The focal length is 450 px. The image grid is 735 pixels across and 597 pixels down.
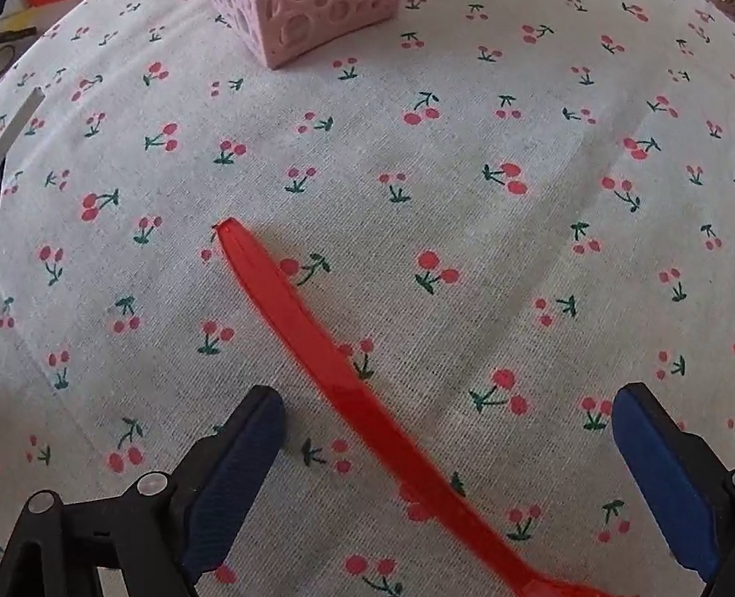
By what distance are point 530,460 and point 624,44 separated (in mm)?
198

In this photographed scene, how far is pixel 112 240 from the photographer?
0.464 ft

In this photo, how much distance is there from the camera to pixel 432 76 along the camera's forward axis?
0.16 m

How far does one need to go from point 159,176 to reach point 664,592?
22.4 cm

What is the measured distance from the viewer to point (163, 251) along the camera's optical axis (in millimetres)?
140

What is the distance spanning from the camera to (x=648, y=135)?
0.15 metres

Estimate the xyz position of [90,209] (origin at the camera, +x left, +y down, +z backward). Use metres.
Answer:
(0.107, -0.031, -0.145)

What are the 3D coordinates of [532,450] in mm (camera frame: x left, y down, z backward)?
(-46, 45, -118)

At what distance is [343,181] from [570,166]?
0.08 m

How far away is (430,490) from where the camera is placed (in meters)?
0.11

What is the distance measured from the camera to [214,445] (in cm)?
9.3

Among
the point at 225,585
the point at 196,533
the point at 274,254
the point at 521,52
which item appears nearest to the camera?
the point at 196,533

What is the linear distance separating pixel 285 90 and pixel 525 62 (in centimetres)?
10.1

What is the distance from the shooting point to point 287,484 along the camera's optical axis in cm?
11.6

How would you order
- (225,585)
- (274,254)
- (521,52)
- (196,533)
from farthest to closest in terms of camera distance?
(521,52) > (274,254) > (225,585) > (196,533)

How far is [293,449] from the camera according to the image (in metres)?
0.12

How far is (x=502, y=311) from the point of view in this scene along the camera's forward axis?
0.13 metres

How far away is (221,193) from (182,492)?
101mm

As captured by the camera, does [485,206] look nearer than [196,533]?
No

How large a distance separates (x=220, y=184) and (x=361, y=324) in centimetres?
7.0

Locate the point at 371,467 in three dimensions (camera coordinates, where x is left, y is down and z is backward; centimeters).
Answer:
(0.0, 4.6, -11.8)

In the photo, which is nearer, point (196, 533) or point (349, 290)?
point (196, 533)
